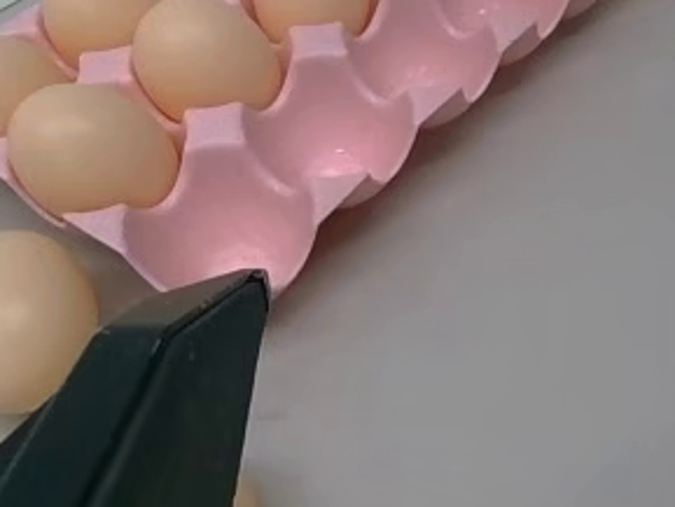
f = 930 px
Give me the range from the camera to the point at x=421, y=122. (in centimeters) around 26.4cm
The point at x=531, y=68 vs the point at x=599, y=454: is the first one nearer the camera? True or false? false
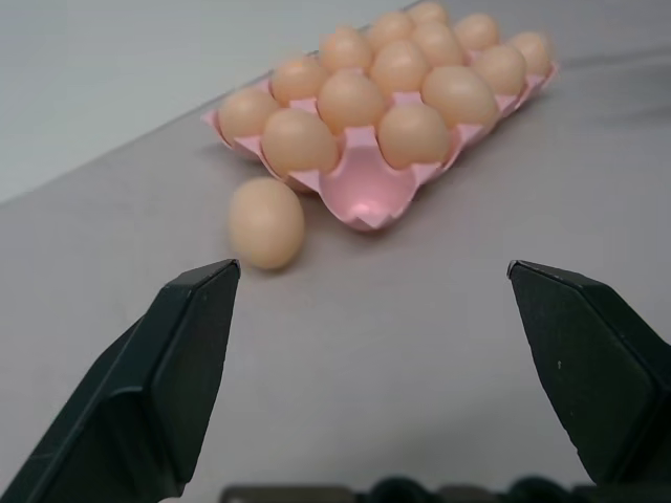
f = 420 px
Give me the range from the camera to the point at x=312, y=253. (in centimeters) around 21.1cm
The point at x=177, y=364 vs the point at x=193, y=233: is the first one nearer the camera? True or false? true
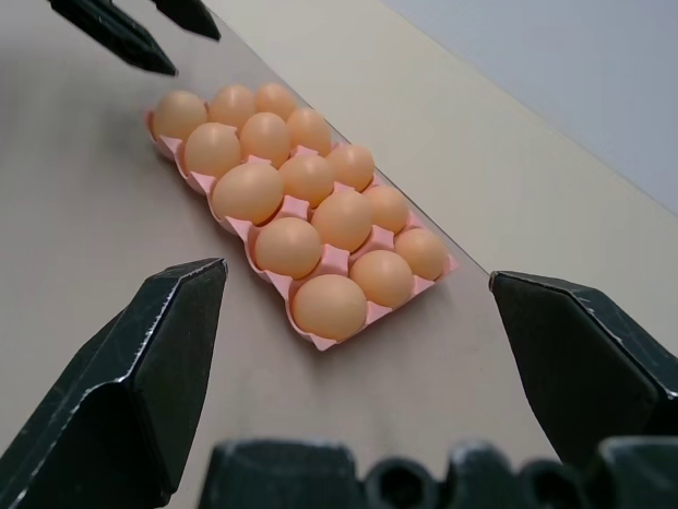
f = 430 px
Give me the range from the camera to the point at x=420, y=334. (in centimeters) around 29.8cm
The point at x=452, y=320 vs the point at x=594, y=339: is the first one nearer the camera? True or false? false
